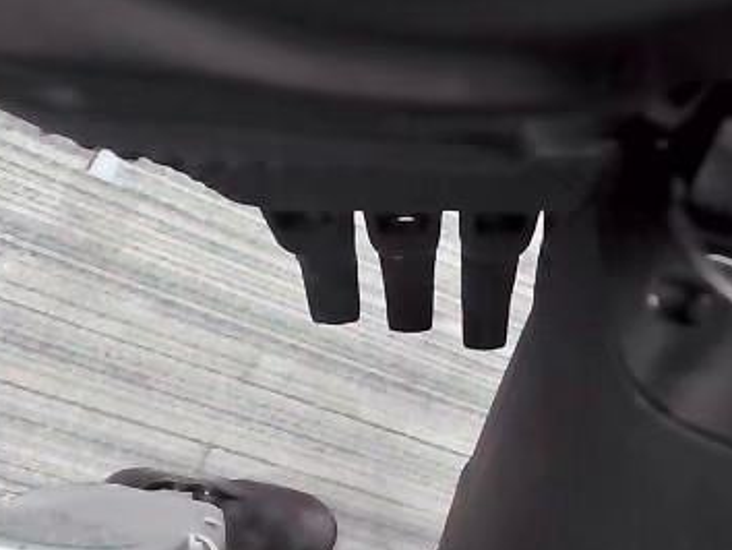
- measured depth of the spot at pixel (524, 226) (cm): 10.2
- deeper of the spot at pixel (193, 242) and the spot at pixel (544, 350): spot at pixel (193, 242)
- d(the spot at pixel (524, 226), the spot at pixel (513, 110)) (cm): 5.7
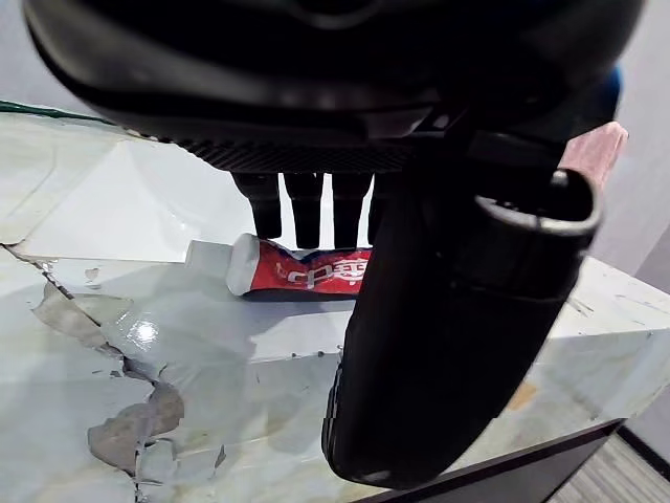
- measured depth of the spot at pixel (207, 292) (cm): 16.0
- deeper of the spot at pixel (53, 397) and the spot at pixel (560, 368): spot at pixel (560, 368)
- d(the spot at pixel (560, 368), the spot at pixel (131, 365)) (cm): 26.8
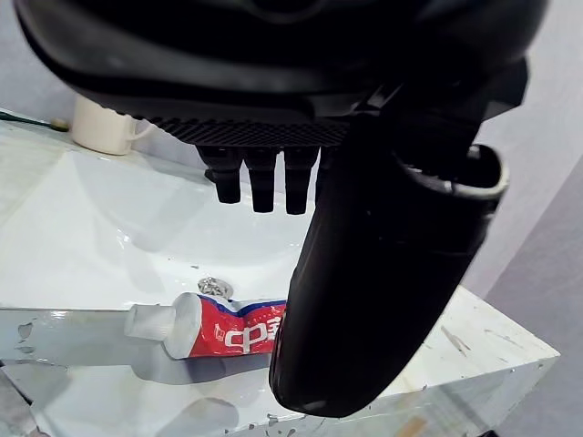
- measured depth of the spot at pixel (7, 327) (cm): 12.7
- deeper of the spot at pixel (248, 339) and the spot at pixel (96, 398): spot at pixel (248, 339)
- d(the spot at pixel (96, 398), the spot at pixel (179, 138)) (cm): 11.9
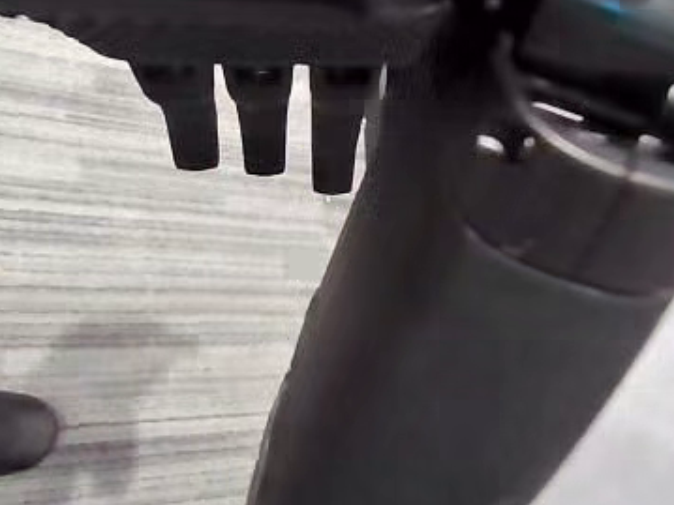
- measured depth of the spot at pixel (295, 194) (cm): 69.7
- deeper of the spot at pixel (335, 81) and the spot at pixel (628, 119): spot at pixel (335, 81)
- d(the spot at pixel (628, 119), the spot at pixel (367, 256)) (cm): 2.9
